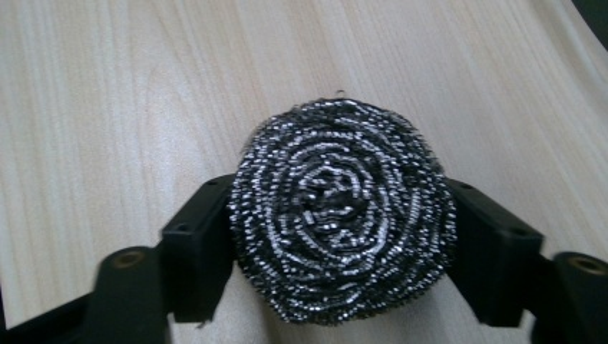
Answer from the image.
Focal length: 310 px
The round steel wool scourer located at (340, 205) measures 5.1 cm across.
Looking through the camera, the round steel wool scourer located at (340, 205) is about 7.0 cm away.
